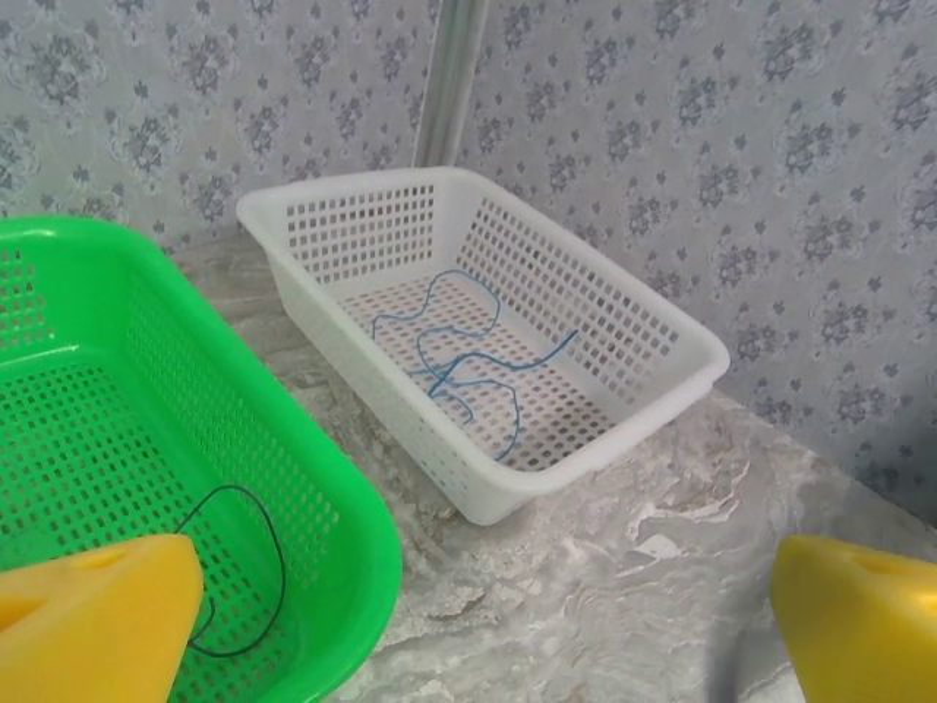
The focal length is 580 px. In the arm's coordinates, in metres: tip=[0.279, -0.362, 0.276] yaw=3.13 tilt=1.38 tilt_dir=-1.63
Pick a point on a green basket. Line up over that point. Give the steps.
Green basket: at (138, 406)
Where the gripper would land: below the image
Offset right in the image ≈ -0.194 m
Offset up in the image ≈ 0.242 m
Image right, in the arm's axes = (cos(yaw), sin(yaw)) = (cos(3.13), sin(3.13)) = (-1.000, 0.012)
Image up, in the arm's axes = (-sin(yaw), cos(yaw)) = (-0.012, -1.000)
Move = offset right · image right + offset up · image up = -0.194 · (-1.000, 0.012) + 0.242 · (-0.012, -1.000) = (0.191, -0.244) m
Goal = tip + move = (0.279, -0.362) + (0.191, -0.244) = (0.470, -0.606) m
Length of the move = √(0.191² + (-0.244)²) = 0.310 m
Already lined up (within 0.02 m)? 0.310 ≥ 0.02, so no
